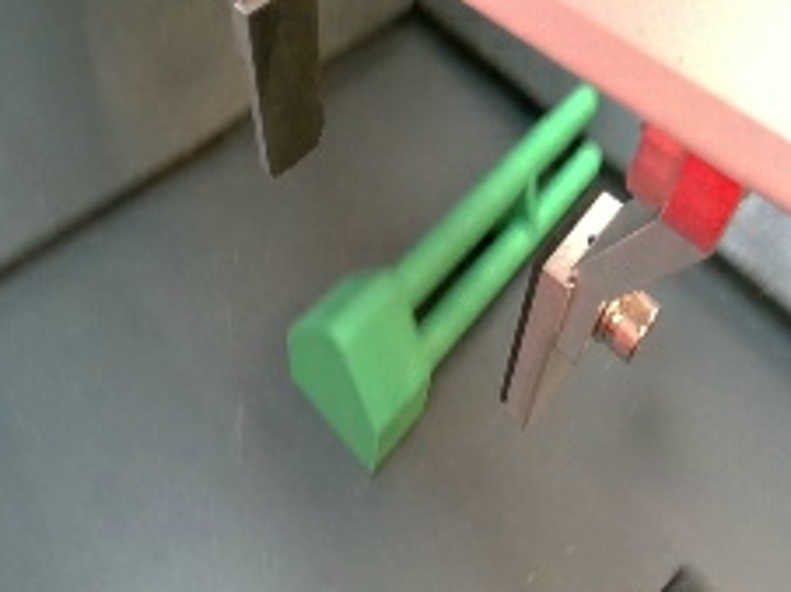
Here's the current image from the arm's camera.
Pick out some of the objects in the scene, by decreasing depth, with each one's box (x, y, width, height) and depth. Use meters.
- green plastic object: [287, 88, 315, 381]; 0.158 m
- red object: [626, 126, 116, 126]; 0.087 m

